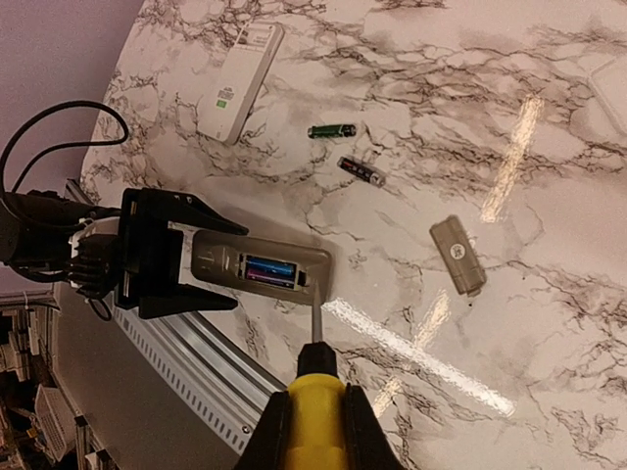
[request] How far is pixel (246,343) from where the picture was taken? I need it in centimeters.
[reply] 33.5
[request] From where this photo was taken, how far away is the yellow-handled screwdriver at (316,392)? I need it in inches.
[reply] 3.4
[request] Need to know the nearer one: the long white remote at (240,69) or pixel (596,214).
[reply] pixel (596,214)
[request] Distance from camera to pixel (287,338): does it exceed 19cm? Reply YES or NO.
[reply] YES.
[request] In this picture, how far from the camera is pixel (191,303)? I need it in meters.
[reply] 0.260
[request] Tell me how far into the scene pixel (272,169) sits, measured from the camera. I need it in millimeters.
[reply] 320
